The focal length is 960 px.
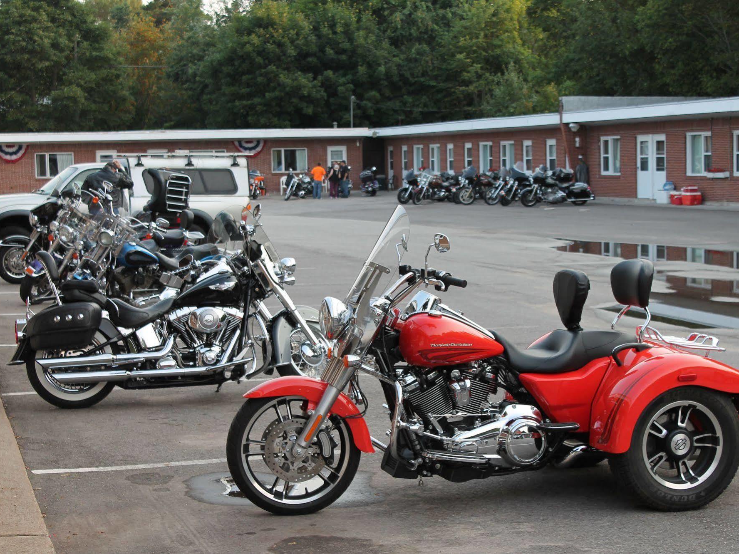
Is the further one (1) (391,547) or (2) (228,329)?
(2) (228,329)

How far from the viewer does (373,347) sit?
5.04m

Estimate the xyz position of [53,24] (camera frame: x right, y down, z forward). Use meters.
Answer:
(-21.92, -17.53, 67.09)

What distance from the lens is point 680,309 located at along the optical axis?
12511mm

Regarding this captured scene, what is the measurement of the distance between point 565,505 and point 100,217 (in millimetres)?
8072

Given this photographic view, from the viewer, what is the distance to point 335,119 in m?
64.1

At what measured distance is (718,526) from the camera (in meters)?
4.91

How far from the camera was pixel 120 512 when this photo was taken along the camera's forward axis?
5.27m

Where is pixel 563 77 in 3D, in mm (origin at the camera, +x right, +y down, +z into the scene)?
(12596, -12948, 62319)

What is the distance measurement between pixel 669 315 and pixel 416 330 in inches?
310

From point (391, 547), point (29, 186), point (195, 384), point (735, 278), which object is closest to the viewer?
point (391, 547)

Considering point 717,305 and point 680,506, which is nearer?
point 680,506

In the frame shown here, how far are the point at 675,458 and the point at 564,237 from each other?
18.5 m

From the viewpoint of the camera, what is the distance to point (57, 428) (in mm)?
7058

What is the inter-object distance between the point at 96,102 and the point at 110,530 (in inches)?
2722

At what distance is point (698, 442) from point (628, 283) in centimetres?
94

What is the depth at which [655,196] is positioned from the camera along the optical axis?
36342mm

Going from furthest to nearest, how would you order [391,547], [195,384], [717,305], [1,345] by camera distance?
[717,305] → [1,345] → [195,384] → [391,547]

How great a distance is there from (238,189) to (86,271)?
26.8 feet

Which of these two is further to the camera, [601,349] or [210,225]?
[210,225]

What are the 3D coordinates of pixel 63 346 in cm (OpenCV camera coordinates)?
(-232, 53, 733)

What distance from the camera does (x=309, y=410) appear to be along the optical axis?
199 inches

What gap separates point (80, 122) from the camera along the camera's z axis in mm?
68502
